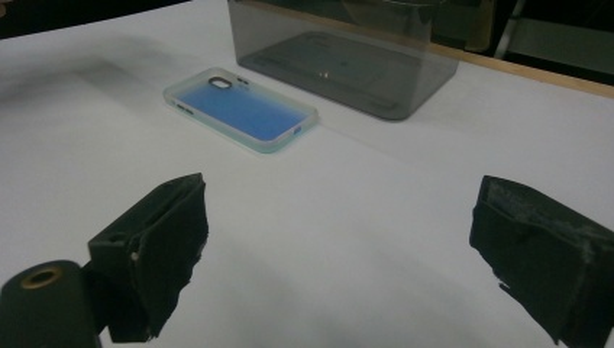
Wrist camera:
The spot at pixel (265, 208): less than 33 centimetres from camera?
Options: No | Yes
Yes
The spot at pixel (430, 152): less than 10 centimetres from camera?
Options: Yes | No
No
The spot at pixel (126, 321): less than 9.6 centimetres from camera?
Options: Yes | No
Yes
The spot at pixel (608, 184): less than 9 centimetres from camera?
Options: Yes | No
No
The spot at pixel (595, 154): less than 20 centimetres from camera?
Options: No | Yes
No
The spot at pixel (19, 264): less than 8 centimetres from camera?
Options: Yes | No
No
